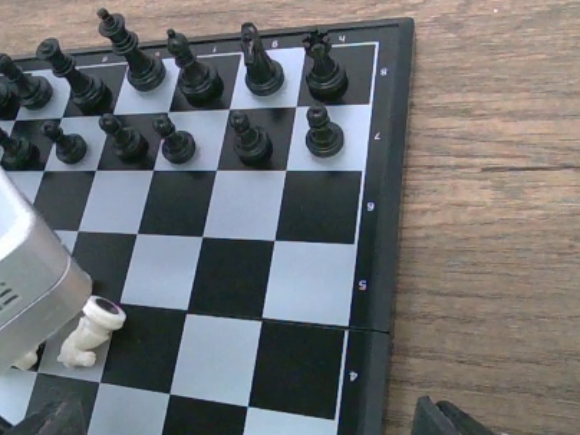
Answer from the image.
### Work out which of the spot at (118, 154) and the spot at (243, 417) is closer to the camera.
the spot at (243, 417)

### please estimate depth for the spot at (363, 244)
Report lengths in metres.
roughly 0.215 meters

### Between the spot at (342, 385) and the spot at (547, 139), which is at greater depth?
the spot at (547, 139)

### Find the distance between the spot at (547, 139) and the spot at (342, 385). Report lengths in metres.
roughly 0.128 meters

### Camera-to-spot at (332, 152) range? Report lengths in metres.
roughly 0.233 meters

